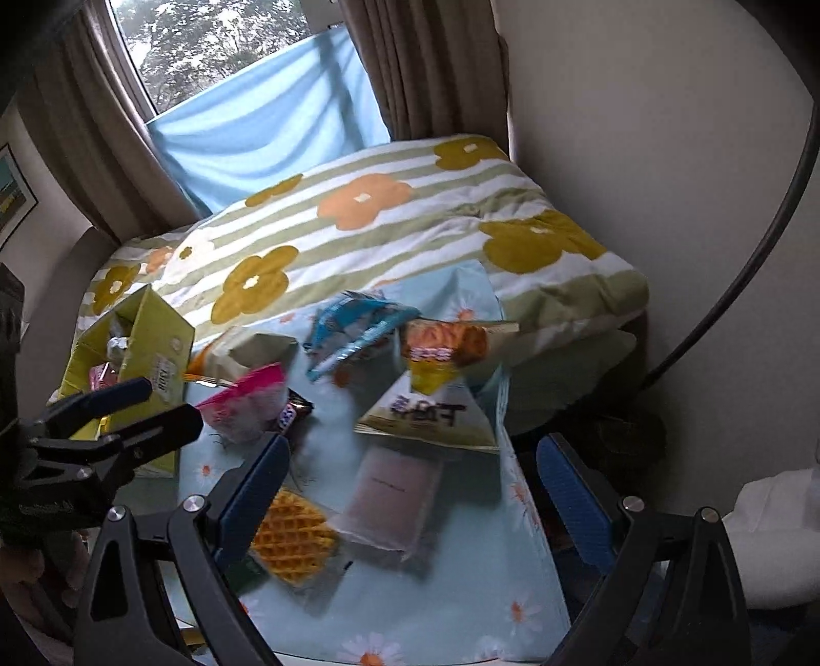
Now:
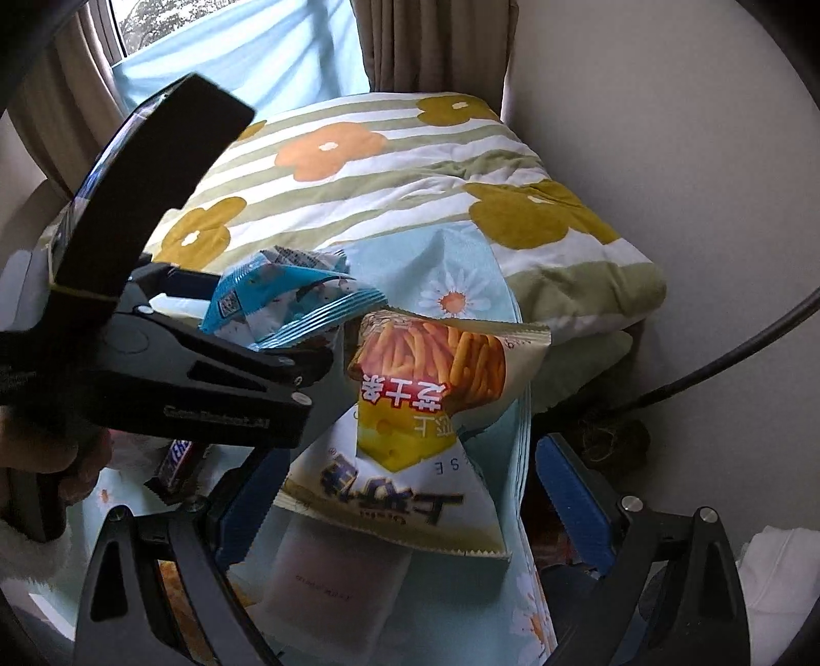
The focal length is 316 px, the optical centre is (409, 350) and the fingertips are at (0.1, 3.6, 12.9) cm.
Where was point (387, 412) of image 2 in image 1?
[424, 364]
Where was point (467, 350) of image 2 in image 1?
[464, 333]
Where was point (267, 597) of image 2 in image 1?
[348, 502]
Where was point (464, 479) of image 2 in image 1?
[465, 396]
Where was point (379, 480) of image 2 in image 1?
[421, 401]
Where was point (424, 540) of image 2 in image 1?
[448, 439]
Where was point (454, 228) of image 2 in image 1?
[465, 266]
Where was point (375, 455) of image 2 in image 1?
[419, 388]
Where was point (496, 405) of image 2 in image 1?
[483, 363]
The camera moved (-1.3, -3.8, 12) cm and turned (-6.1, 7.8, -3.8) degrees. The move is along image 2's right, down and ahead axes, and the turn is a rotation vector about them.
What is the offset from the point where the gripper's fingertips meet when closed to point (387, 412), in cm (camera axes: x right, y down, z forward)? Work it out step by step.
Same point in image 1: (424, 364)
Lens distortion: small
Without the rotation = (424, 364) rotated by (6.1, -7.8, 3.8) degrees = (381, 330)
Disparity in y = 330 - 412 = -82 px
Pixels from centre = 330 - 350 = -20 px
Depth = (focal length × move down - pixels from centre × move ahead) / disparity = (316 × (-3.8) - (-20) × 12) / (-82) = (-1200.8 - (-240)) / (-82) = -960.8 / (-82) = 11.7 cm
Right of the camera = (x - centre x) × depth / focal length = (387 - 409) × 11.7 / 316 = -0.8 cm
Down from the camera = (y - centre y) × depth / focal length = (412 - 350) × 11.7 / 316 = 2.3 cm
Offset = (right, down, depth) - fingertips = (-0.8, 2.3, 11.7) - (0.1, 3.6, 12.9) = (-0.9, -1.3, -1.2) cm
Between the fingers? maybe
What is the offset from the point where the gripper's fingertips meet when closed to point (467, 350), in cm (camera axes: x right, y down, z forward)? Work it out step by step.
Same point in image 1: (464, 333)
Lens distortion: small
Without the rotation = (464, 333) rotated by (6.1, -7.8, 3.8) degrees = (423, 302)
Disparity in y = 302 - 350 = -48 px
Pixels from centre = 302 - 350 = -48 px
Depth = (focal length × move down - pixels from centre × move ahead) / disparity = (316 × (-3.8) - (-48) × 12) / (-48) = (-1200.8 - (-576)) / (-48) = -624.8 / (-48) = 13.0 cm
Right of the camera = (x - centre x) × depth / focal length = (467 - 409) × 13.0 / 316 = 2.4 cm
Down from the camera = (y - centre y) × depth / focal length = (350 - 350) × 13.0 / 316 = 0.0 cm
Offset = (right, down, depth) - fingertips = (2.4, 0.0, 13.0) - (0.1, 3.6, 12.9) = (2.3, -3.6, 0.1) cm
Between the fingers? no
